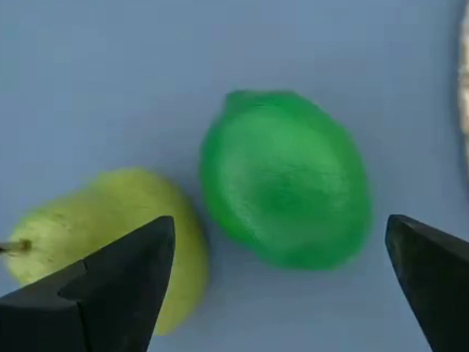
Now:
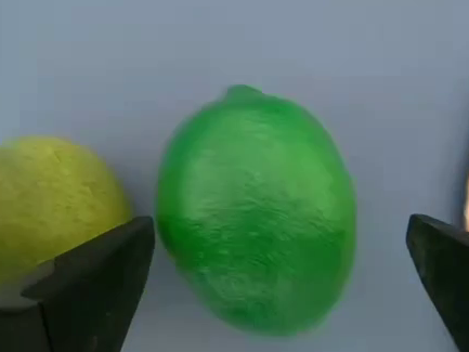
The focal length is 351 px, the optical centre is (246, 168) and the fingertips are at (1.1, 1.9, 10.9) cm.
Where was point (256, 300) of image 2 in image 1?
[297, 247]
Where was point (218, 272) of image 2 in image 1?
[267, 238]
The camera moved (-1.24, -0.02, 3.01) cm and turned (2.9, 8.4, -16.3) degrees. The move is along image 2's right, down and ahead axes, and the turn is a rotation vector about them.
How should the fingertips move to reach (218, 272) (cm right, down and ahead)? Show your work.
Match in image 1: (267, 238)
Lens distortion: small
With the camera's turn undone = (267, 238) rotated by (-2.9, -8.4, 16.3) degrees = (193, 253)
Shift in x = 193 - 218 = -25 px
Pixels from centre = 193 - 246 = -53 px
Depth = (focal length * move right - pixels from centre * move ahead) / shift = (351 * (-1.24) - (-53) * 3.01) / (-25) = (-435.24 - (-159.53)) / (-25) = -275.71 / (-25) = 11.0 cm
Right of the camera = (x - centre x) * depth / focal length = (218 - 246) * 11.0 / 351 = -0.9 cm
Down from the camera = (y - centre y) * depth / focal length = (272 - 168) * 11.0 / 351 = 3.3 cm
From the fingertips = (right, down, depth) - fingertips = (-0.9, 3.3, 11.0) - (1.1, 1.9, 10.9) = (-2.0, 1.4, 0.1) cm
Between the fingers? maybe
